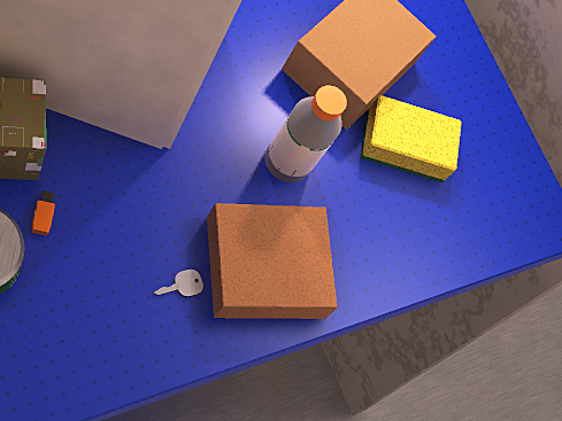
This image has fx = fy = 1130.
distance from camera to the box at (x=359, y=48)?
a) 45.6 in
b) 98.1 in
a)
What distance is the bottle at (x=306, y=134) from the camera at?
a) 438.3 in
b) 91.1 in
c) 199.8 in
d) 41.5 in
d)
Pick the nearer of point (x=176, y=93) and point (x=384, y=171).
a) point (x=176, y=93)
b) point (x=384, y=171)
a)
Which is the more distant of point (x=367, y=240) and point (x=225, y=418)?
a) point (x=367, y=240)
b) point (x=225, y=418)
b)
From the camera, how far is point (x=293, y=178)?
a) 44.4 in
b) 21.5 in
a)
